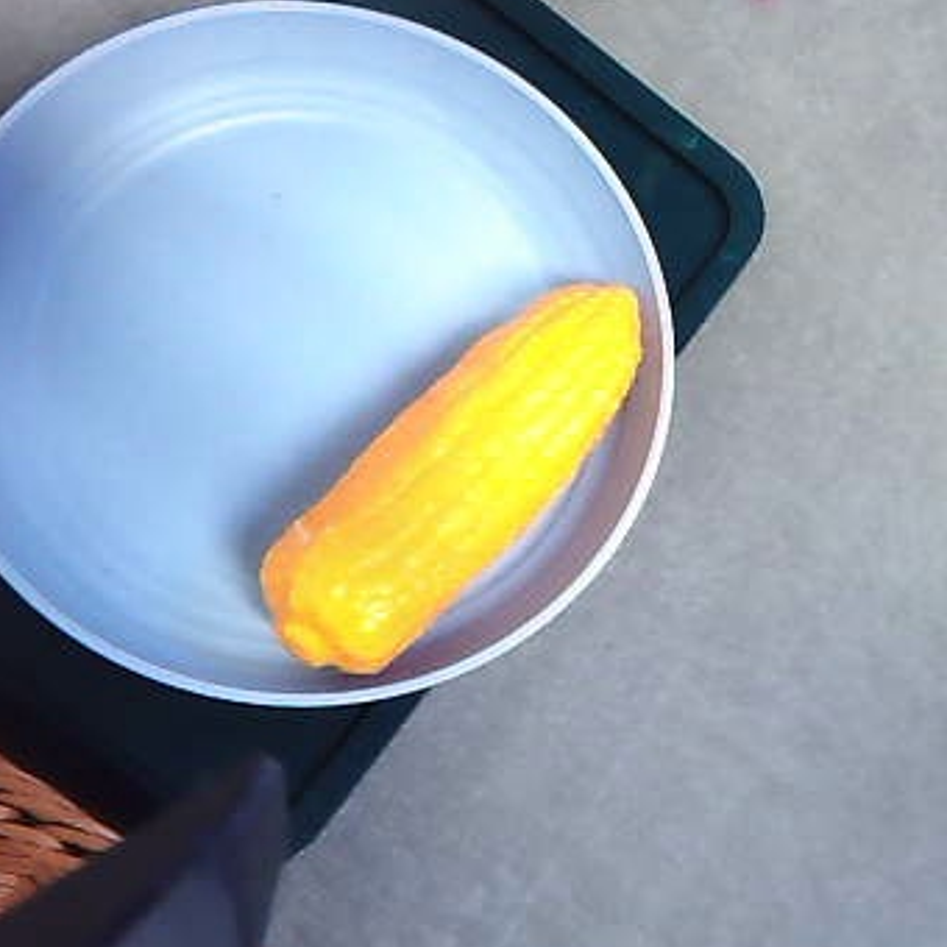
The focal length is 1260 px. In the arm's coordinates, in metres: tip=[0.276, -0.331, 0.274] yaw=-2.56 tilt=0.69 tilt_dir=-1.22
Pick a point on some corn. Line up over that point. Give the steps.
Corn: pixel (477, 458)
Where the gripper would land: (475, 855)
Gap right in the image ≈ -0.006 m
Gap up in the image ≈ 0.100 m
Image right, in the arm's axes = (cos(yaw), sin(yaw)) = (cos(-2.56), sin(-2.56)) = (-0.836, -0.549)
Image up, in the arm's axes = (-sin(yaw), cos(yaw)) = (0.549, -0.836)
Move = gap right × image right + gap up × image up = -0.006 × (-0.836, -0.549) + 0.100 × (0.549, -0.836) = (0.060, -0.080) m
Target = tip + move = (0.276, -0.331) + (0.060, -0.080) = (0.336, -0.411) m
Length of the move = √(0.060² + (-0.080)²) = 0.100 m
Lined up already (within 0.02 m)? 0.100 ≥ 0.02, so no
